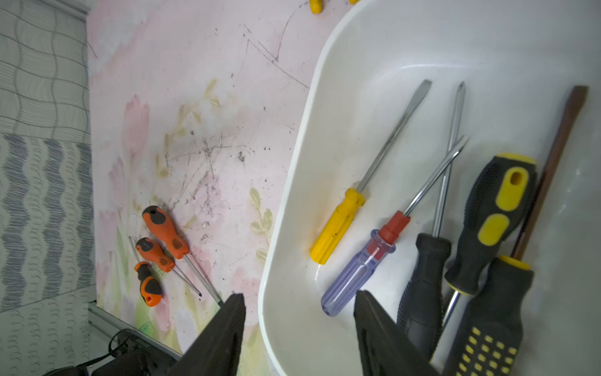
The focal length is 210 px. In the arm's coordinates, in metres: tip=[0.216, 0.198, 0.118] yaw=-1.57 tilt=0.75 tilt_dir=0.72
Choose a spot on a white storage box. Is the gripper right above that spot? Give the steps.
White storage box: pixel (296, 163)
Where the gripper would land: (356, 258)
Error right in the picture ≈ -0.025 m
Error up in the picture ≈ 0.067 m
Picture right, in the arm's axes = (cos(yaw), sin(yaw)) = (cos(-1.57), sin(-1.57)) = (0.001, -1.000)
Picture up, in the arm's axes = (-sin(yaw), cos(yaw)) = (1.000, 0.001)
Move = error right * picture right + error up * picture up = -0.025 * (0.001, -1.000) + 0.067 * (1.000, 0.001) = (0.067, 0.025) m
Goal = tip + move = (0.216, 0.198) + (0.067, 0.025) = (0.283, 0.223) m
Length of the move = sqrt(0.067^2 + 0.025^2) = 0.072 m
Lined up (within 0.02 m)? 0.072 >= 0.02, so no
